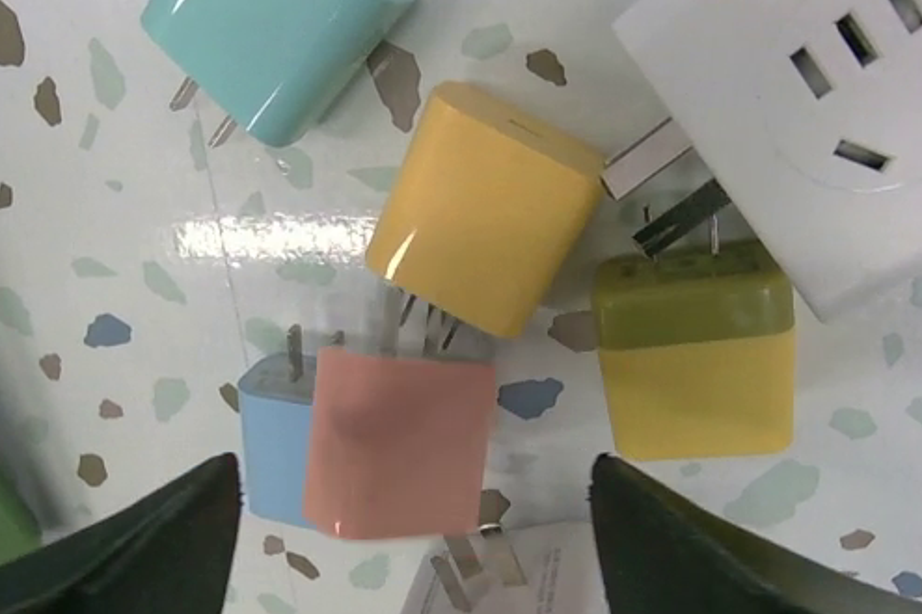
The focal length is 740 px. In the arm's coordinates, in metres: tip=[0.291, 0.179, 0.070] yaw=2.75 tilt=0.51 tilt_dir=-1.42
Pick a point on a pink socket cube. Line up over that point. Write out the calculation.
Pink socket cube: at (399, 423)
Going straight down, the gripper lands at: (455, 401)
Error right in the image ≈ -0.012 m
Error up in the image ≈ -0.004 m
Image right, in the arm's axes = (cos(yaw), sin(yaw)) = (cos(2.75), sin(2.75)) = (-0.924, 0.382)
Image up, in the arm's axes = (-sin(yaw), cos(yaw)) = (-0.382, -0.924)
Move = error right × image right + error up × image up = -0.012 × (-0.924, 0.382) + (-0.004) × (-0.382, -0.924) = (0.013, -0.001) m
New position = tip + move = (0.291, 0.179) + (0.013, -0.001) = (0.304, 0.178) m
Length of the move = √(0.013² + (-0.001)²) = 0.013 m
Lined up before moving (within 0.02 m)? 0.013 < 0.02, so yes
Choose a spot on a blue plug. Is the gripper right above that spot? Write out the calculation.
Blue plug: at (271, 17)
Going straight down, the gripper lands at: (455, 401)
Error right in the image ≈ -0.040 m
Error up in the image ≈ 0.085 m
Image right, in the arm's axes = (cos(yaw), sin(yaw)) = (cos(2.75), sin(2.75)) = (-0.924, 0.382)
Image up, in the arm's axes = (-sin(yaw), cos(yaw)) = (-0.382, -0.924)
Move = error right × image right + error up × image up = -0.040 × (-0.924, 0.382) + 0.085 × (-0.382, -0.924) = (0.004, -0.094) m
New position = tip + move = (0.291, 0.179) + (0.004, -0.094) = (0.295, 0.085) m
Length of the move = √(0.004² + (-0.094)²) = 0.094 m
Lined up (within 0.02 m)? 0.094 ≥ 0.02, so no
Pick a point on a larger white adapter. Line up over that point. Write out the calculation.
Larger white adapter: at (826, 60)
Going straight down, the gripper lands at: (455, 401)
Error right in the image ≈ 0.059 m
Error up in the image ≈ 0.079 m
Image right, in the arm's axes = (cos(yaw), sin(yaw)) = (cos(2.75), sin(2.75)) = (-0.924, 0.382)
Image up, in the arm's axes = (-sin(yaw), cos(yaw)) = (-0.382, -0.924)
Move = error right × image right + error up × image up = 0.059 × (-0.924, 0.382) + 0.079 × (-0.382, -0.924) = (-0.085, -0.050) m
New position = tip + move = (0.291, 0.179) + (-0.085, -0.050) = (0.206, 0.129) m
Length of the move = √((-0.085)² + (-0.050)²) = 0.099 m
Lined up before moving (within 0.02 m)? 0.099 ≥ 0.02, so no
